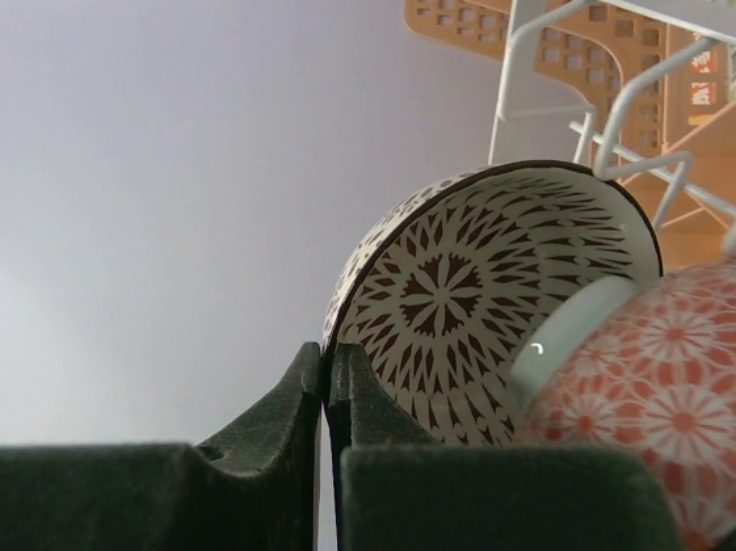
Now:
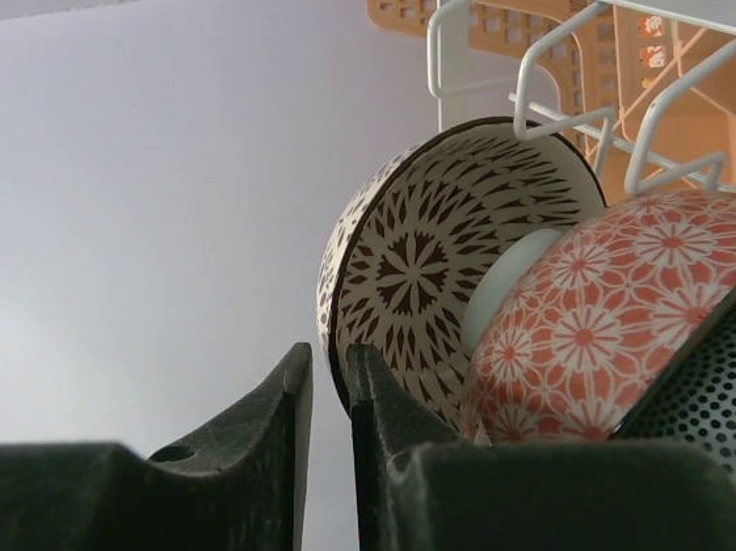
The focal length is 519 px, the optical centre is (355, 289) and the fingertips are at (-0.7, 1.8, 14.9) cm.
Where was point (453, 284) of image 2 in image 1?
[484, 311]
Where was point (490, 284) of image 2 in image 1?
[551, 333]
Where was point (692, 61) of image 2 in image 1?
out of view
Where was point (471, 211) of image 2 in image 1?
[514, 241]
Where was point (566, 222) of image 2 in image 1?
[617, 272]
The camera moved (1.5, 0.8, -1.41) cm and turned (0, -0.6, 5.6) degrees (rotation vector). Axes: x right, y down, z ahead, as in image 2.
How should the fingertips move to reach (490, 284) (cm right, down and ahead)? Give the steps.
Same point in image 1: (551, 333)
Lens distortion: small
Without the rotation = (551, 333) rotated by (0, 0.6, -5.6) degrees = (561, 313)
Parallax in x = 561 - 490 = 71 px
Pixels from centre = 561 - 355 = 206 px
Depth = (focal length * move right - pixels from centre * move ahead) / parallax = (519 * 1.5 - 206 * (-1.41)) / 71 = (778.5 - (-290.46)) / 71 = 1068.96 / 71 = 15.1 cm
Right of the camera = (x - centre x) * depth / focal length = (490 - 355) * 15.1 / 519 = 3.9 cm
Down from the camera = (y - centre y) * depth / focal length = (284 - 289) * 15.1 / 519 = -0.1 cm
Offset = (right, down, depth) - fingertips = (3.9, -0.1, 15.1) - (-0.7, 1.8, 14.9) = (4.6, -1.9, 0.2) cm
Between the fingers? no
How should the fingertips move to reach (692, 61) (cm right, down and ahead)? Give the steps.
Same point in image 1: out of view, so can't triangulate
Depth by eye ~ 25.2 cm
Right of the camera ~ 16.6 cm
Down from the camera ~ -11.3 cm
Offset = (right, down, depth) - fingertips = (16.6, -11.3, 25.2) - (-0.7, 1.8, 14.9) = (17.3, -13.1, 10.3) cm
Between the fingers? no
